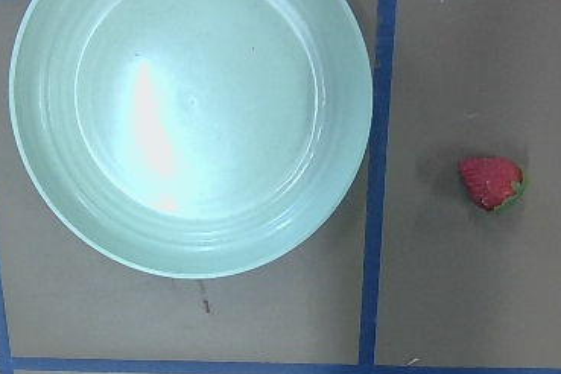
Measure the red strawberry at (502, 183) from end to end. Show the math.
Physical span ~ 3.1 cm
Edges: (464, 183), (523, 183)
Span in the image = 523 - 464 = 59 px
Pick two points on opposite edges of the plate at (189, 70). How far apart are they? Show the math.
Physical span ~ 19.7 cm
Edges: (9, 93), (371, 93)
Span in the image = 371 - 9 = 362 px
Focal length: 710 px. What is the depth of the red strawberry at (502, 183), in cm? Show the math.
Distance from the camera = focal length * physical span / span in the image = 710 * 3.1 / 59 = 37.3 cm
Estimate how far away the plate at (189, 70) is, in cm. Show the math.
Distance from the camera = focal length * physical span / span in the image = 710 * 19.7 / 362 = 38.6 cm
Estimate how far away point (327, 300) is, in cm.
44.4
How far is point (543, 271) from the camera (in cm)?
42.7
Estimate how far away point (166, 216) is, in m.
0.42
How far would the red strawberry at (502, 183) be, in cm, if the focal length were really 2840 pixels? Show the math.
Distance from the camera = focal length * physical span / span in the image = 2840 * 3.1 / 59 = 149.2 cm
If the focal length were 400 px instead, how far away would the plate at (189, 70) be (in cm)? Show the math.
Distance from the camera = focal length * physical span / span in the image = 400 * 19.7 / 362 = 21.8 cm
